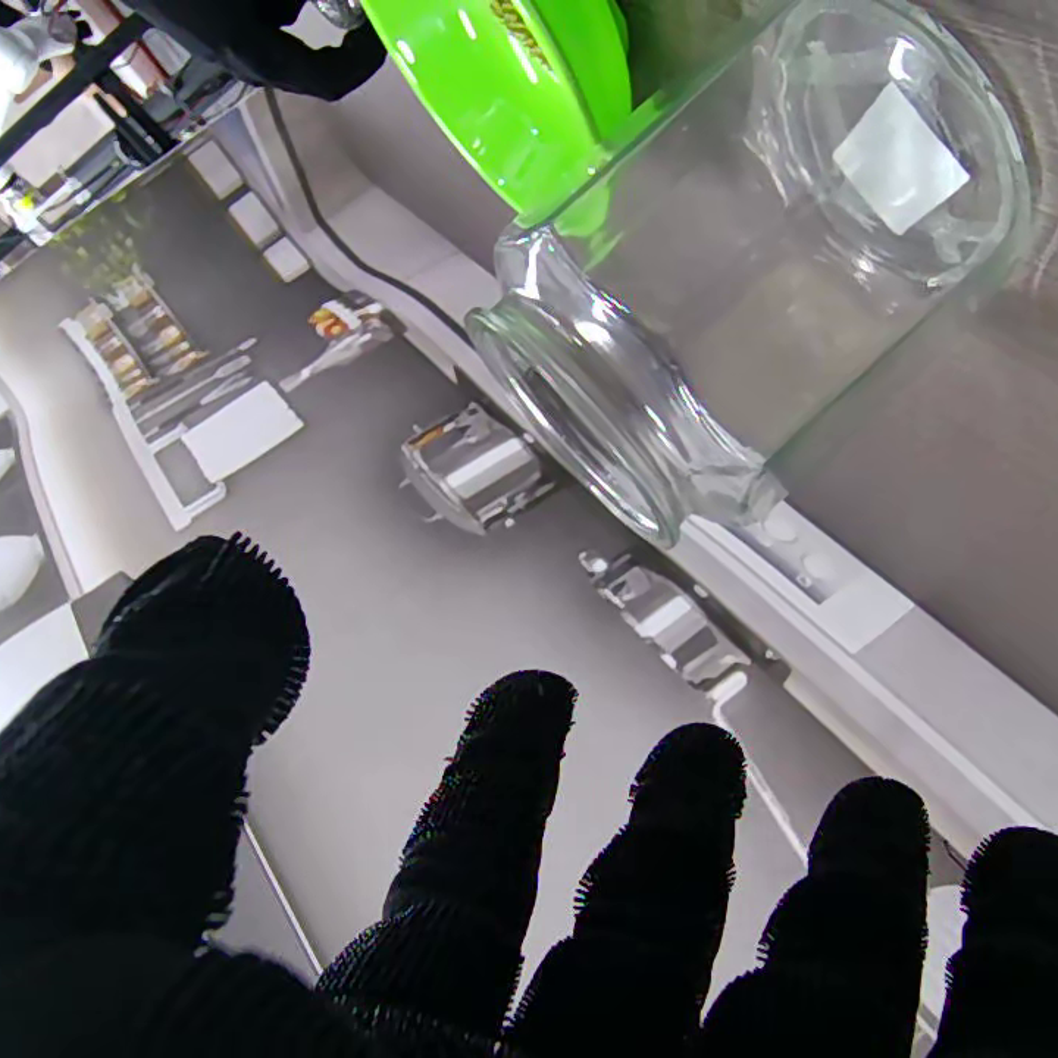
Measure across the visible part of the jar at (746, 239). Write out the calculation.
Physical span ≈ 9.9 cm
Opposite edges: (632, 124), (879, 373)
Span in pixels = sqrt((879 - 632)^2 + (373 - 124)^2) = 351 px
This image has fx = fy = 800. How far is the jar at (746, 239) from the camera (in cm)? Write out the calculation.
Distance from the camera = focal length * physical span / span in pixels = 800 * 9.9 / 351 = 22.6 cm
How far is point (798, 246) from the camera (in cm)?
24.1
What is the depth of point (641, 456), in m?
0.222
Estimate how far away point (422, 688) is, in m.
0.597
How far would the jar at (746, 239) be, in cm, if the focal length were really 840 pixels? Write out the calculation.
Distance from the camera = focal length * physical span / span in pixels = 840 * 9.9 / 351 = 23.7 cm
